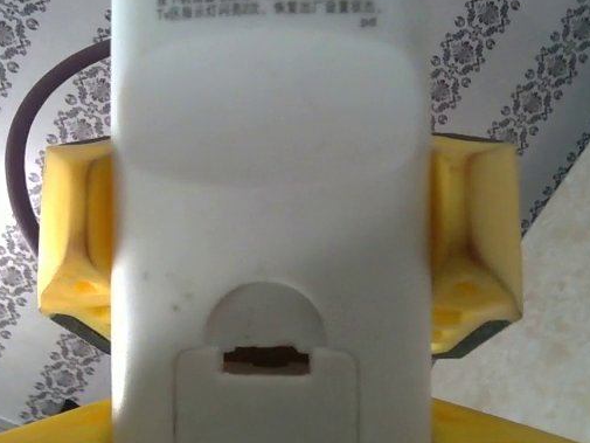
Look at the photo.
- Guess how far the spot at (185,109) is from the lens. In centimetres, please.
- 6.4 centimetres
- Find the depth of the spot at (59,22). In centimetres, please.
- 57.6 centimetres
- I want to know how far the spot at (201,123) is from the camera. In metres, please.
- 0.064 metres
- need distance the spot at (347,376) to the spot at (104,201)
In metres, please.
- 0.044 metres
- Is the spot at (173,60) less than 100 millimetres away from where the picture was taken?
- yes
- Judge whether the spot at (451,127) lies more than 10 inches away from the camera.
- yes
